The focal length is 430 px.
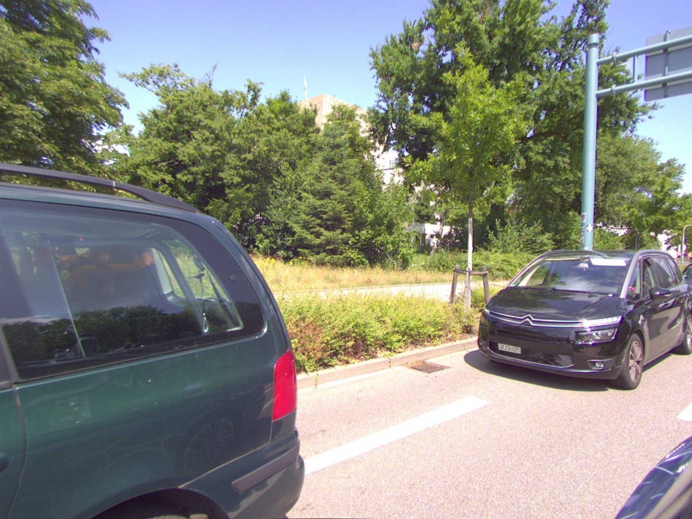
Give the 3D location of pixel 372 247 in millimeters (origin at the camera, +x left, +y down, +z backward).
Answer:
(-1197, -528, -19718)

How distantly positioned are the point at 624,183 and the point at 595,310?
127 ft

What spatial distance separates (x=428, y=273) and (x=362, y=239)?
3.27 m

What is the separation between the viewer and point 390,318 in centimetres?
640

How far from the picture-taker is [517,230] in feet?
81.5

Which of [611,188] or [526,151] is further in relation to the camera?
[611,188]

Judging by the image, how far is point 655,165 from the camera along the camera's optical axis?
3686 cm

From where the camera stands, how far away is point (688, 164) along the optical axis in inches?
1433

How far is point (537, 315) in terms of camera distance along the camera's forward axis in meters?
5.19

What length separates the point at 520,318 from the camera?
5.27 meters

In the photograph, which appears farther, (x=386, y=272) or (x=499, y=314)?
(x=386, y=272)

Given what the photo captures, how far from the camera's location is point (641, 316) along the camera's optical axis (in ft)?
17.5

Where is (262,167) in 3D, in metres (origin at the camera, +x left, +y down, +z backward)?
(4.75, -5.09, -24.29)

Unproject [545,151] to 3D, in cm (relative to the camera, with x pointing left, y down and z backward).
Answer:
(-1097, -575, -2419)

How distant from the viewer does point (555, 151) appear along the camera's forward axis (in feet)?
78.3

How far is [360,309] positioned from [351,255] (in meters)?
13.6

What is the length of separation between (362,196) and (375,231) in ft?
5.31

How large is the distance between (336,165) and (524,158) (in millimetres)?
10418

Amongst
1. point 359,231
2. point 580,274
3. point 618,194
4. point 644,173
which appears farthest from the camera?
point 644,173

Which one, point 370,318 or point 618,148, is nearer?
point 370,318

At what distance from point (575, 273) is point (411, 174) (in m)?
3.63

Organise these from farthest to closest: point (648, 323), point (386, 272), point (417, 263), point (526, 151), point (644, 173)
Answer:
point (644, 173) → point (526, 151) → point (417, 263) → point (386, 272) → point (648, 323)

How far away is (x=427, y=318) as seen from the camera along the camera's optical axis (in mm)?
6767
